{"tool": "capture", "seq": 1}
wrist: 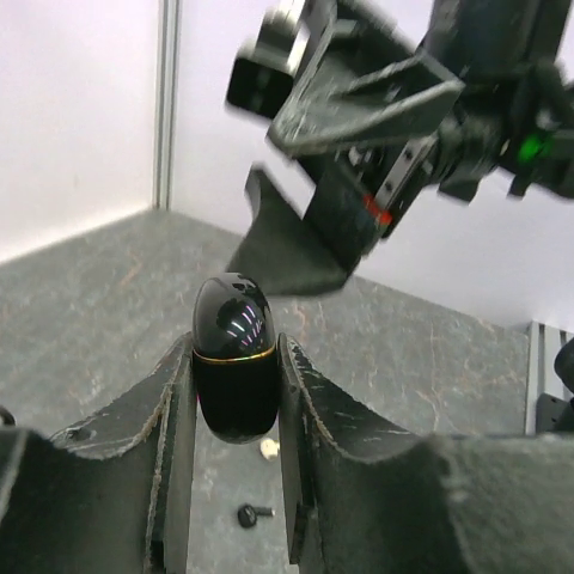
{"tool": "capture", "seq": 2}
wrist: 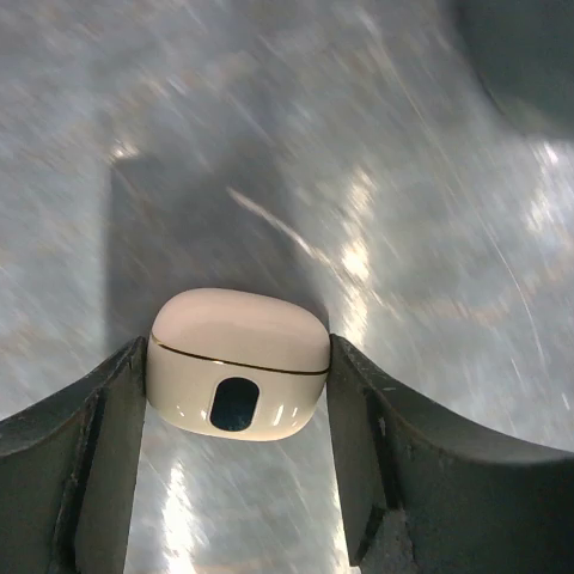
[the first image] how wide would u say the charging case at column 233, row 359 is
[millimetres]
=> 23
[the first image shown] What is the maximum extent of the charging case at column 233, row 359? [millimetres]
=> 48
